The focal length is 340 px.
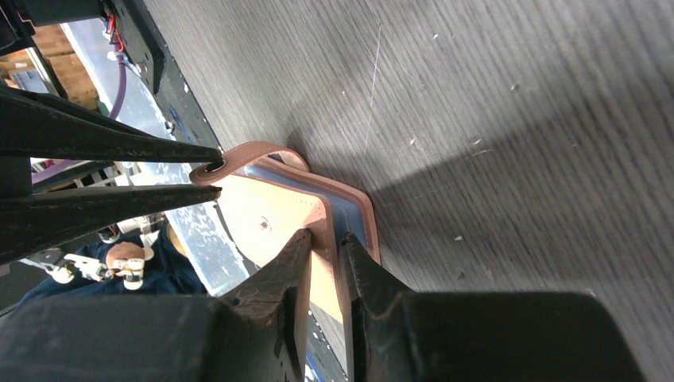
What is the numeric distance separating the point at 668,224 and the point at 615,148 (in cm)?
1.7

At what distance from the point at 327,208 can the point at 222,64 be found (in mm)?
117

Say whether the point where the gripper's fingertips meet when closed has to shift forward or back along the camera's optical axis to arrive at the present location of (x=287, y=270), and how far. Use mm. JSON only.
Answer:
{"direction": "back", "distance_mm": 53}

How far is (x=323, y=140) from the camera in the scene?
0.482 feet

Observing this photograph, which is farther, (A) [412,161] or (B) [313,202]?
(B) [313,202]

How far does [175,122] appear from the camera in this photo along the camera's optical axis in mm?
317

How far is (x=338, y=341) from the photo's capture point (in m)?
0.241

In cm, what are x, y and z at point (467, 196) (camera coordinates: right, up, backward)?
(3.9, 0.0, -10.0)

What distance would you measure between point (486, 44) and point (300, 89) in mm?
82

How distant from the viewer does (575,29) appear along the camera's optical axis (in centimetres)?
6.4

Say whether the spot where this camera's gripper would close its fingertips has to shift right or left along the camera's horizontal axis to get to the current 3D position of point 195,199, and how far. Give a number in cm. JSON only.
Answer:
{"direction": "left", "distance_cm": 5.4}

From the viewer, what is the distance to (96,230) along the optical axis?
0.381ft

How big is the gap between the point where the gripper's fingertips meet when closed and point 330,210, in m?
0.022

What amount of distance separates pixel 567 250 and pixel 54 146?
0.148 m

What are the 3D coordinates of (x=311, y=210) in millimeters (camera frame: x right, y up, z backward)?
(-9, -6, -136)

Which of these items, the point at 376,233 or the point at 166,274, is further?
the point at 166,274

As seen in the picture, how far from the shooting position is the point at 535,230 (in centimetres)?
8.8

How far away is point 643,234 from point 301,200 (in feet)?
0.338

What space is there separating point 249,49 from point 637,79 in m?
0.147

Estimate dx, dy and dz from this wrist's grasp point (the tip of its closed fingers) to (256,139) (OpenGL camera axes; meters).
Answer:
(-0.042, 0.051, -0.053)

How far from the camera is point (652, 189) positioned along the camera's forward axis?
0.066 m

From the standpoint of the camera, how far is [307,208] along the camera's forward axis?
0.138 meters

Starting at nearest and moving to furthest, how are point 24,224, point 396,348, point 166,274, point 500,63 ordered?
point 396,348
point 500,63
point 24,224
point 166,274

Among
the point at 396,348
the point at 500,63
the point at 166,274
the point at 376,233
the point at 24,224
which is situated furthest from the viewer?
the point at 166,274

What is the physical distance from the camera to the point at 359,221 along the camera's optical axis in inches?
5.48

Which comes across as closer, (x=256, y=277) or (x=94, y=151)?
(x=256, y=277)

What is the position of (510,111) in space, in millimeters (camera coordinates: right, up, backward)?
(42, 20, -80)
